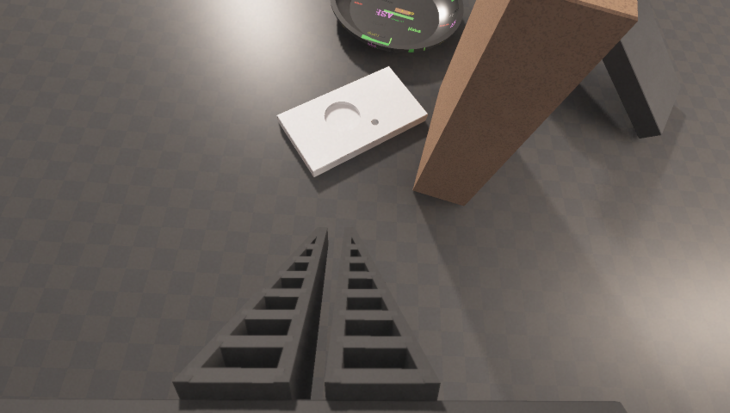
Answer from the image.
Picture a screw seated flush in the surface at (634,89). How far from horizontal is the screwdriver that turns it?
0 deg.

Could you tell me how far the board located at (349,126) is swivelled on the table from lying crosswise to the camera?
33 deg.

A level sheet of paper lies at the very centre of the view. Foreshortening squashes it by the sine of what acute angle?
67 deg.

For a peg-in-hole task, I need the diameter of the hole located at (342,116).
0.031 m.

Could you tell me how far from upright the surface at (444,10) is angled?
60 deg.

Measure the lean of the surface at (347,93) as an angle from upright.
90 deg.

